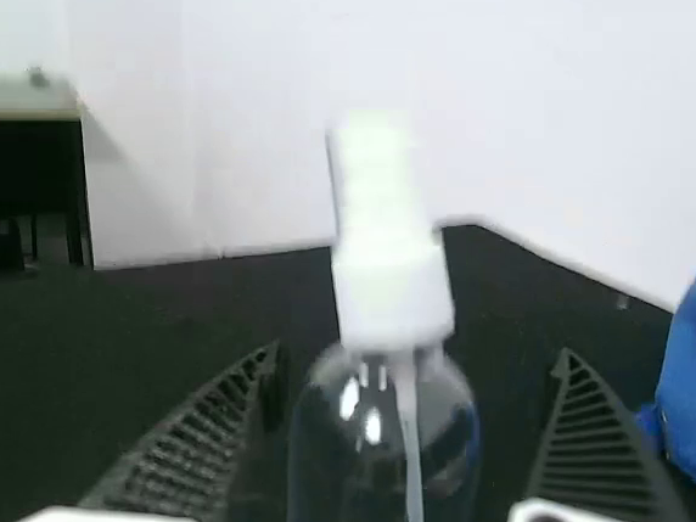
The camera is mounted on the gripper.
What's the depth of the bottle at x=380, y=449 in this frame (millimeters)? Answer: About 114 mm.
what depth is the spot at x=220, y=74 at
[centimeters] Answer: About 105.7 cm.
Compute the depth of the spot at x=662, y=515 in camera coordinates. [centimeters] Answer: About 8.0 cm.
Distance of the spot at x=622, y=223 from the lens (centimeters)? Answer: About 48.3 cm.
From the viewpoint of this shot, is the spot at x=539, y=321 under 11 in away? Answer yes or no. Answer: No.
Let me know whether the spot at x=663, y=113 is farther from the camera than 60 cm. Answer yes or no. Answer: No.
